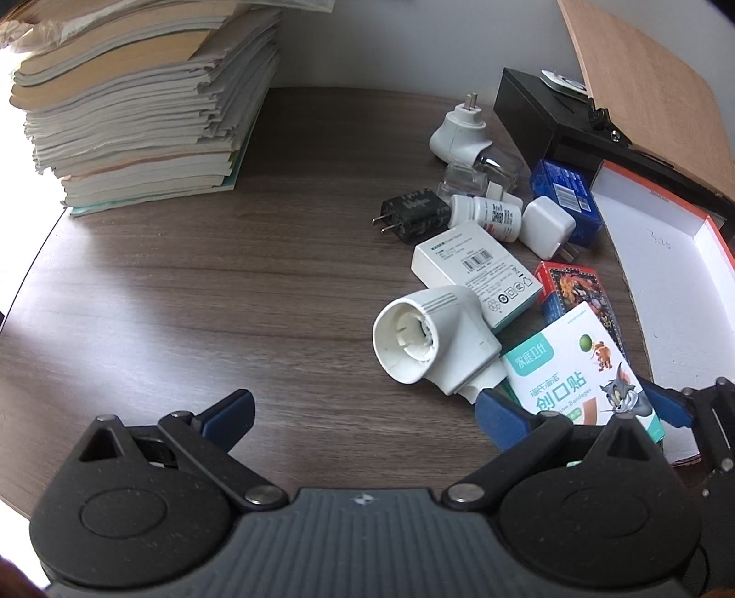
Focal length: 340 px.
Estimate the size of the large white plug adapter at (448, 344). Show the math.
True span ≈ 6.2 cm
Edges: (388, 373), (487, 326)
Apparent span = √((487 − 388)² + (373 − 326)²) = 110 px
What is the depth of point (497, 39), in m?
0.360
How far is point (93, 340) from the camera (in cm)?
20.1
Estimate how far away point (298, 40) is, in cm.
38.2
